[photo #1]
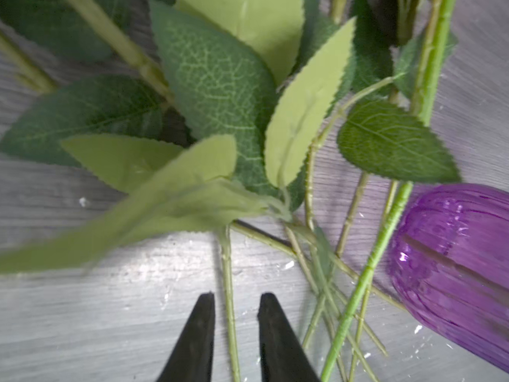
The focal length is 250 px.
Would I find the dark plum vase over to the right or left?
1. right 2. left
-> 1
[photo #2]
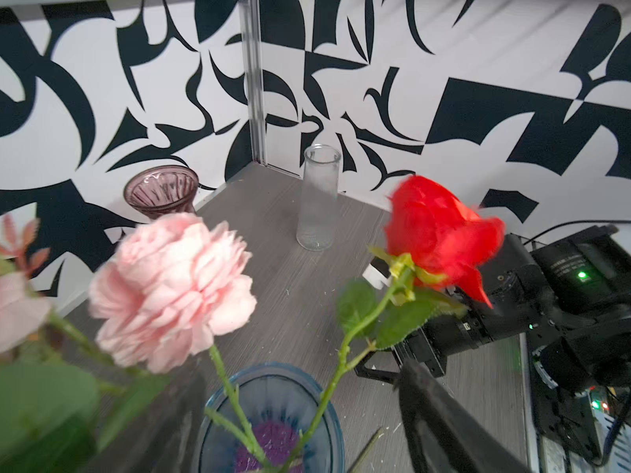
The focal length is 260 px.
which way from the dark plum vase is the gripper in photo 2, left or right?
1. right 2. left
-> 1
